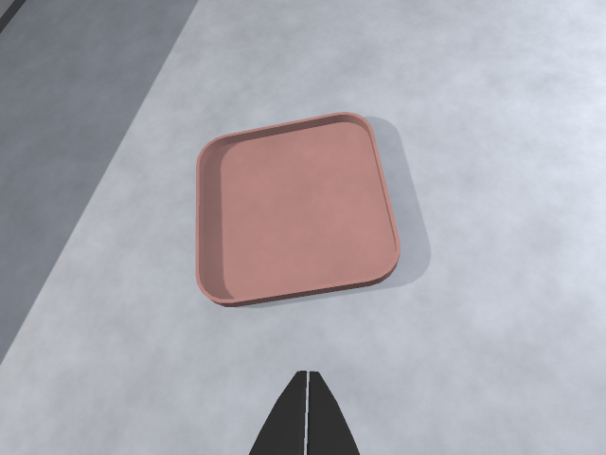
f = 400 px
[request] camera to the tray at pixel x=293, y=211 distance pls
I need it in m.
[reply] 0.469 meters
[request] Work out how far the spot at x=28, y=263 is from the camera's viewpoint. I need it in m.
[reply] 0.502 meters
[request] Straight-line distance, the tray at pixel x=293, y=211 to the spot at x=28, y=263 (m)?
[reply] 0.340 meters
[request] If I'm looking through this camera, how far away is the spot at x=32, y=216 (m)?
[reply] 0.533 meters
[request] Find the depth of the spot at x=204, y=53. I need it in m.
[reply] 0.616 meters
